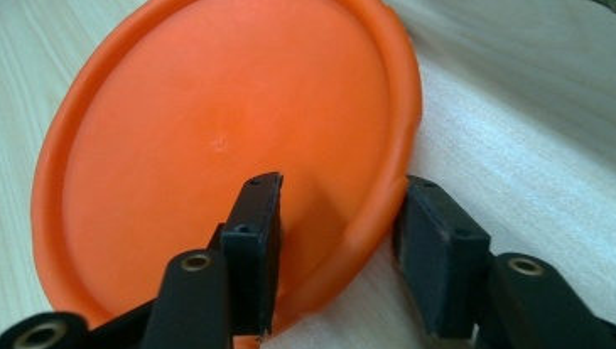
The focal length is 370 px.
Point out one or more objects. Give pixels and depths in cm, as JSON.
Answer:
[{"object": "plate", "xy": [223, 134], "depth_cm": 13.2}]

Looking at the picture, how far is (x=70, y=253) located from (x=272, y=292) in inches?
3.24

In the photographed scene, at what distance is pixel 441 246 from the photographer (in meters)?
0.068

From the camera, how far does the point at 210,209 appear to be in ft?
0.384

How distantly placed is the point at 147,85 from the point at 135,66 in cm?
1.3

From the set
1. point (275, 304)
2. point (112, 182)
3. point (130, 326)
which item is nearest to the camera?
point (130, 326)

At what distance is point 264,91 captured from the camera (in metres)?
0.130

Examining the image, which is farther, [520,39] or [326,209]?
[520,39]

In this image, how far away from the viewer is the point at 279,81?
0.417ft

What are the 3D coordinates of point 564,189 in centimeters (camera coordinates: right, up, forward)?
(7.0, -0.4, 10.1)

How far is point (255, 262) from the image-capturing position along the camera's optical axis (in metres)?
0.069

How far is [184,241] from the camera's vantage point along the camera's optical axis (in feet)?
0.367

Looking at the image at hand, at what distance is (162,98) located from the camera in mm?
149

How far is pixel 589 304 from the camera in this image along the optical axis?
0.299ft

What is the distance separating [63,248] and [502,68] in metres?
0.156

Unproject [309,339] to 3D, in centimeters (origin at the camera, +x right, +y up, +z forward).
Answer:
(0.0, -5.0, 11.0)

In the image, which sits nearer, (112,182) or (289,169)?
(289,169)

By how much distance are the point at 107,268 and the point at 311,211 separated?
0.067 metres
